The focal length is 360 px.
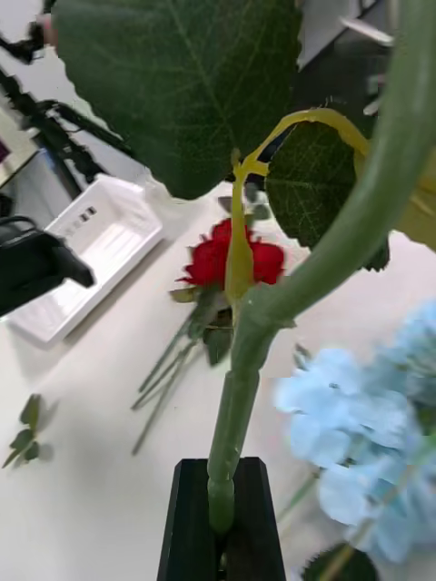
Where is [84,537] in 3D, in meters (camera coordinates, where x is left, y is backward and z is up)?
(0.160, -0.437, -0.305)

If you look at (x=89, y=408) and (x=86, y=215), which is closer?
(x=89, y=408)

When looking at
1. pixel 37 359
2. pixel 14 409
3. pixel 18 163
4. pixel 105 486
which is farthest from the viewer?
pixel 18 163

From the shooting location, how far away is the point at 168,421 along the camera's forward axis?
479 mm

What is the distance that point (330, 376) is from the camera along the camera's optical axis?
11.58 inches

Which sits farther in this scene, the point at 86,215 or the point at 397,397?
the point at 86,215

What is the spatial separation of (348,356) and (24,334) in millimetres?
582

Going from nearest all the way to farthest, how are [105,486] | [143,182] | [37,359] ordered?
[105,486]
[37,359]
[143,182]

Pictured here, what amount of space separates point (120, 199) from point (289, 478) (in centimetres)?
69.2

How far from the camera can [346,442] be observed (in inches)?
11.08

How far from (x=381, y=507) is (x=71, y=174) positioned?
3.551 ft

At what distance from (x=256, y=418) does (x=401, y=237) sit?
30.3 centimetres

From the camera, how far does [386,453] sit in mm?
279

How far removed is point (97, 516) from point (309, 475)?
27.6 cm

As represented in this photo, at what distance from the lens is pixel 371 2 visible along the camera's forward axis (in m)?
1.601

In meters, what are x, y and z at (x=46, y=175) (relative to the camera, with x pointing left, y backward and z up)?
(0.975, -2.076, 0.681)

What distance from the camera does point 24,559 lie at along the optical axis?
46.1 cm

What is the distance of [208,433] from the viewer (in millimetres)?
440

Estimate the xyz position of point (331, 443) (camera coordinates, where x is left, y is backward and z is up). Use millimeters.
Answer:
(-93, -280, -120)

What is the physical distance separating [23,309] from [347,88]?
89.62 inches

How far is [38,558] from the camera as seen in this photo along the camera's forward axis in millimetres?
451

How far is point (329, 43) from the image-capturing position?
2112mm
